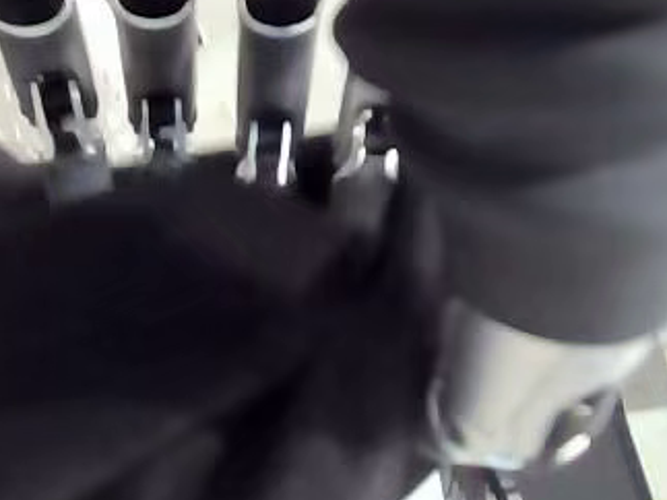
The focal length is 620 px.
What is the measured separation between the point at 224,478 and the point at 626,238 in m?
0.064

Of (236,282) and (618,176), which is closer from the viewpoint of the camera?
(618,176)

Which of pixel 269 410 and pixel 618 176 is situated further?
pixel 269 410

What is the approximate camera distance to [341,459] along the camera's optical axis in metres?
0.099

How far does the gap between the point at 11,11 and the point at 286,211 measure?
6.0 cm

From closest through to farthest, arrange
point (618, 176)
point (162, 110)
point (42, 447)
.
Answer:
point (618, 176) < point (42, 447) < point (162, 110)

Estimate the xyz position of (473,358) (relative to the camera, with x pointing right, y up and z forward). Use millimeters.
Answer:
(19, -15, 90)

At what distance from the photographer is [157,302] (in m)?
0.105

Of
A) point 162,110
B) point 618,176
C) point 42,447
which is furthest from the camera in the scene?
point 162,110

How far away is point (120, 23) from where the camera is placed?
13.7 centimetres

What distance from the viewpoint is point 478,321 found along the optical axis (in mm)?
86

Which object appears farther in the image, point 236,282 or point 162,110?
point 162,110

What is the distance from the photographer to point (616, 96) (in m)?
0.061

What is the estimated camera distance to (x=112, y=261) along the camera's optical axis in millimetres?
106

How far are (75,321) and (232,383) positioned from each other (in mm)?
30

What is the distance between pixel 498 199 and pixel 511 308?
17 millimetres

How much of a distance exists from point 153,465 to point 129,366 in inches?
0.65

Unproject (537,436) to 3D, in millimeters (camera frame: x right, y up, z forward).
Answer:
(29, -27, 96)

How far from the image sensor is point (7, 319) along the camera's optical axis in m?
0.101

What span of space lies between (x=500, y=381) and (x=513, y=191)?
3.2cm

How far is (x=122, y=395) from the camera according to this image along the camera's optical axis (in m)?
0.096

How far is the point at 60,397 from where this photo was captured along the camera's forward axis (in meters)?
0.095

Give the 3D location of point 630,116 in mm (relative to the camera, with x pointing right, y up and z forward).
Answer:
(27, 12, 62)
